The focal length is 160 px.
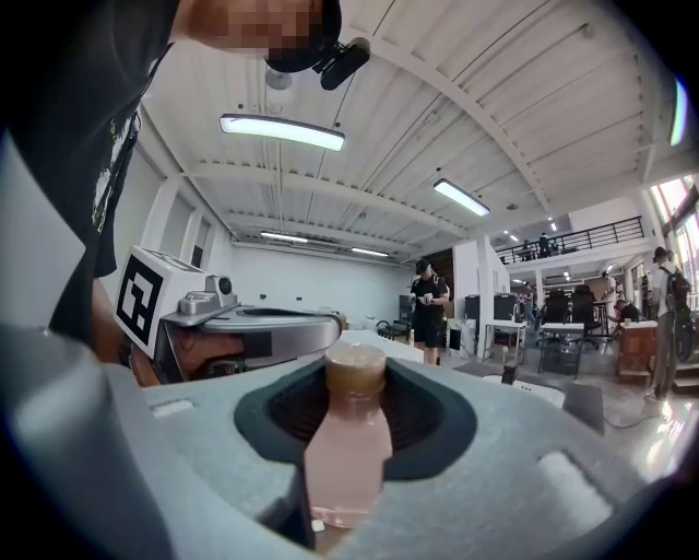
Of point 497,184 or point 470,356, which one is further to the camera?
point 470,356

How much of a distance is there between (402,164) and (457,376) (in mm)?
2533

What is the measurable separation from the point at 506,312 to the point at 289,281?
5.67m

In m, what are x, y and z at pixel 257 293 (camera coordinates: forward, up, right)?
(4.637, -0.522, -2.963)

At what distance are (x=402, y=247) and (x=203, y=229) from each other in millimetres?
5402

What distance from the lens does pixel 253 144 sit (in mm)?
1614

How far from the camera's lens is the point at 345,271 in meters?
5.44

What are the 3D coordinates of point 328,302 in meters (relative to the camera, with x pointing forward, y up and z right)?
(5.260, -0.833, -0.828)

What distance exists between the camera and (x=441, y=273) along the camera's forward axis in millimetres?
5207

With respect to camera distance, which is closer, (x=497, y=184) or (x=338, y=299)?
(x=497, y=184)

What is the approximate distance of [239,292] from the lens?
4.50 meters

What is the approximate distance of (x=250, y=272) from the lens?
4.61 meters

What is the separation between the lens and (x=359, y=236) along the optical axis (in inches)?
180.03

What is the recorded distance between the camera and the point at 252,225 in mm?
3722

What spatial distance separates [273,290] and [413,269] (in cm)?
493.0

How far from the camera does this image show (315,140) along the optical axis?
51.85 inches

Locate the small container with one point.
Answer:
(347,438)

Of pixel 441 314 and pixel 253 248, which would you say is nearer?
pixel 441 314
